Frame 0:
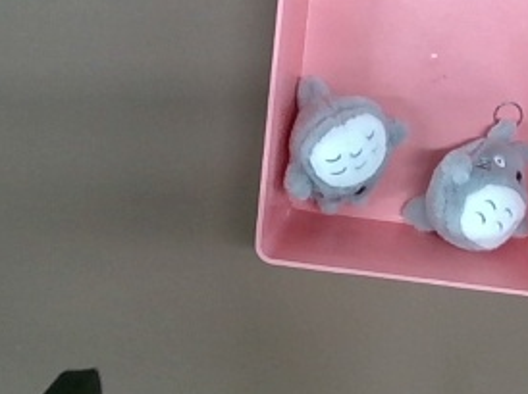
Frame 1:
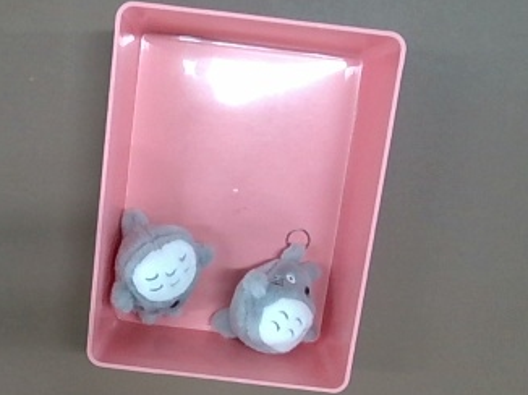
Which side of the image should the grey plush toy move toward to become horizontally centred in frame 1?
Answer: Right.
